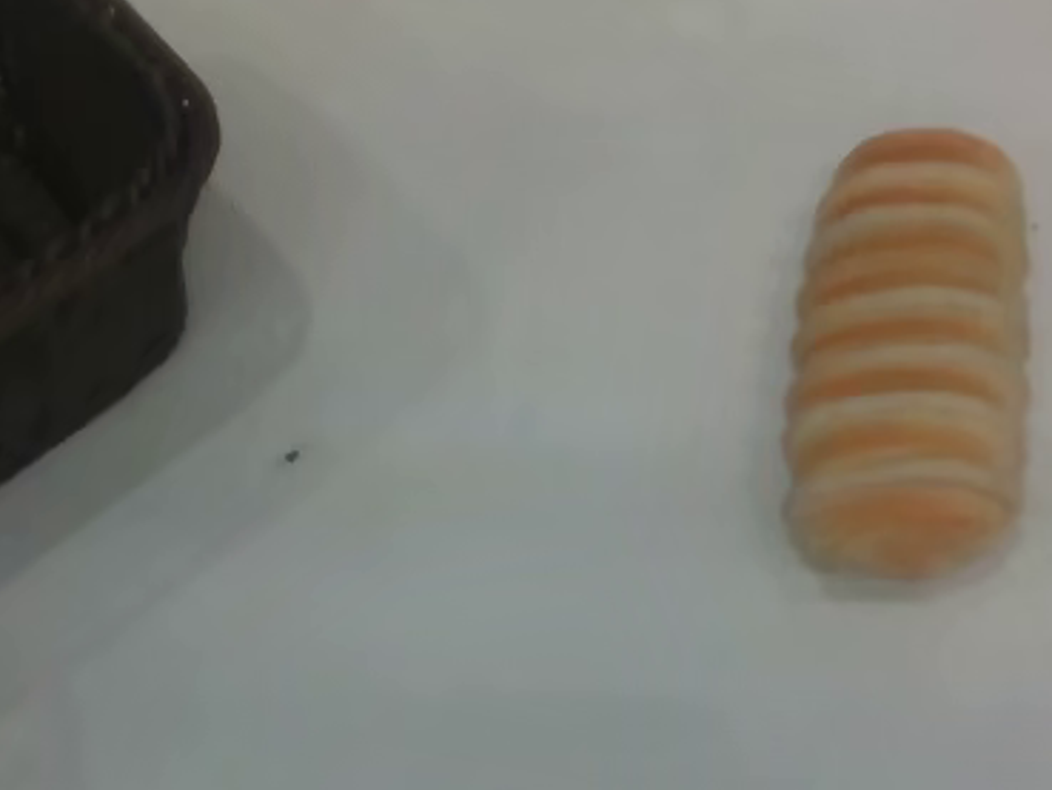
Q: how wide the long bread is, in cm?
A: 6.3
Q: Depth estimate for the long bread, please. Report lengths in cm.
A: 47.7
